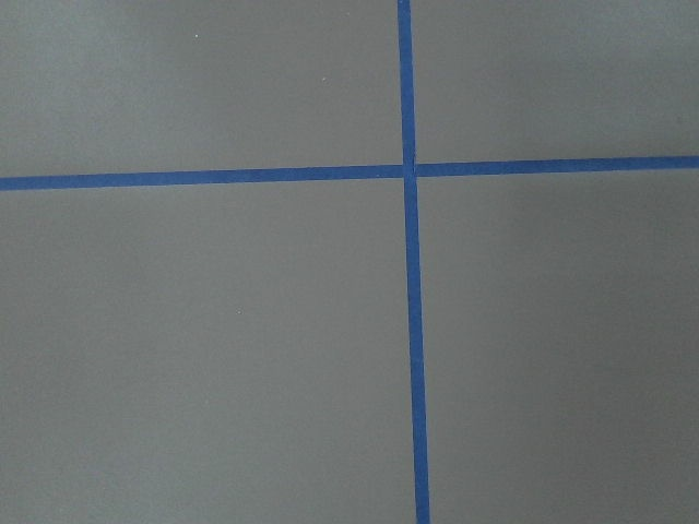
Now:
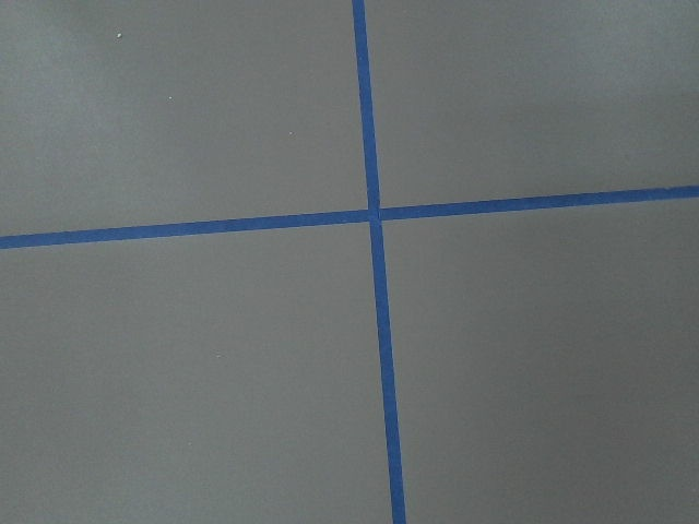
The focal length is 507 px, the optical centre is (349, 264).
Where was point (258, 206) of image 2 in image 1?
[286, 157]
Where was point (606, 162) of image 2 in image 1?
[657, 125]
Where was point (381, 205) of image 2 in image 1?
[417, 161]
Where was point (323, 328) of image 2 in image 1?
[350, 287]
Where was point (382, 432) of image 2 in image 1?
[408, 399]
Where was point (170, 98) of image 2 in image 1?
[196, 37]
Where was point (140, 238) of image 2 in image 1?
[160, 185]
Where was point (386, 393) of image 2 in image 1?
[413, 358]
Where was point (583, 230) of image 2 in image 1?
[629, 197]
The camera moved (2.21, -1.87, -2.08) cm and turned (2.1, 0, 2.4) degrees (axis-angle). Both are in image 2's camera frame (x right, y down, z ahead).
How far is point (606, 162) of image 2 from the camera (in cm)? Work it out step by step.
Same point in image 1: (657, 125)
Lens distortion: small
Corrected for the turn = (657, 125) rotated by (-2.1, 0, -2.4) degrees = (648, 132)
Parallax in x = 648 - 606 = 42 px
Pixels from centre = 648 - 349 = 299 px
Depth = (focal length * move right - pixels from centre * move ahead) / parallax = (507 * 2.21 - 299 * (-2.08)) / 42 = (1120.47 - (-621.92)) / 42 = 1742.39 / 42 = 41.5 cm
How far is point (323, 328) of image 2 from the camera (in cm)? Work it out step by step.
Same point in image 1: (350, 287)
Lens distortion: small
Corrected for the turn = (350, 287) rotated by (-2.1, 0, -2.4) degrees = (351, 306)
Parallax in x = 351 - 323 = 28 px
Pixels from centre = 351 - 349 = 2 px
Depth = (focal length * move right - pixels from centre * move ahead) / parallax = (507 * 2.21 - 2 * (-2.08)) / 28 = (1120.47 - (-4.16)) / 28 = 1124.63 / 28 = 40.2 cm
